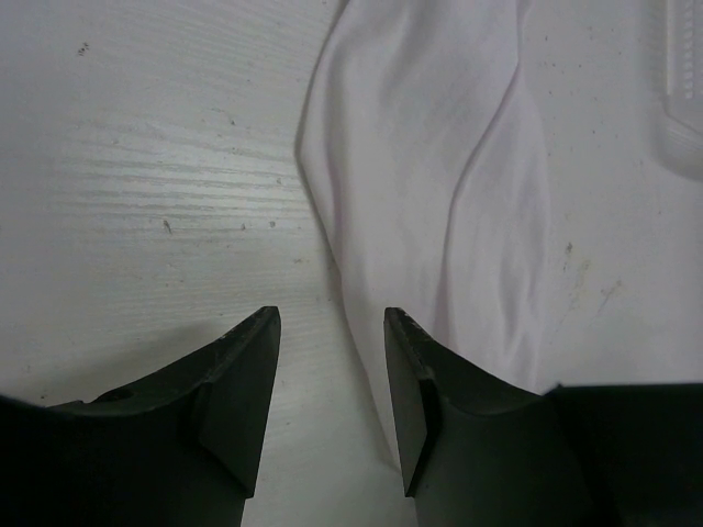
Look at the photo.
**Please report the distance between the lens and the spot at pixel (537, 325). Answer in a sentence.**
From the look of it, the spot at pixel (537, 325) is 31.1 cm from the camera.

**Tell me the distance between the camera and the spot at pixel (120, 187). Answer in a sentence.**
Looking through the camera, the spot at pixel (120, 187) is about 15.1 cm away.

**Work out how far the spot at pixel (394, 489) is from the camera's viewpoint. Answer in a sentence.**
From the lens, the spot at pixel (394, 489) is about 22.9 cm away.

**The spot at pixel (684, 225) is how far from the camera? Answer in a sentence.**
Measured from the camera, the spot at pixel (684, 225) is 50.1 cm away.

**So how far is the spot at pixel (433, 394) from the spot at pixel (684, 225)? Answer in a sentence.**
distance from the spot at pixel (433, 394) to the spot at pixel (684, 225) is roughly 58.0 cm

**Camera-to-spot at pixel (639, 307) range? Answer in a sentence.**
The distance from the camera to the spot at pixel (639, 307) comes out to 42.3 cm.

